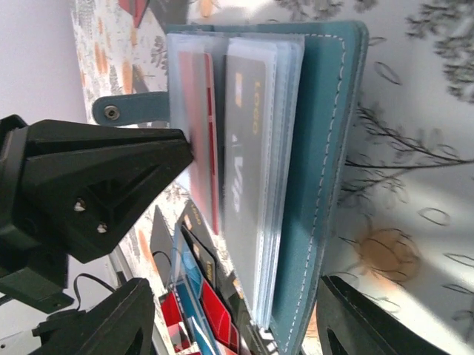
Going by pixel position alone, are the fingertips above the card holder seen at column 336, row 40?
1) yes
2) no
2
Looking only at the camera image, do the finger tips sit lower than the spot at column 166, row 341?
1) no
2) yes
1
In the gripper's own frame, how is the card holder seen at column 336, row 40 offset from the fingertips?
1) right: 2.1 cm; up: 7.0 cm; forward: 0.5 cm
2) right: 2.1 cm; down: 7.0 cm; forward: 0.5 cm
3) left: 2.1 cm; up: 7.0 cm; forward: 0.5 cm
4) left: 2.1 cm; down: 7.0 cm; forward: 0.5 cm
1
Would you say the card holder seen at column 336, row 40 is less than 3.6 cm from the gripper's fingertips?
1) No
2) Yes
1
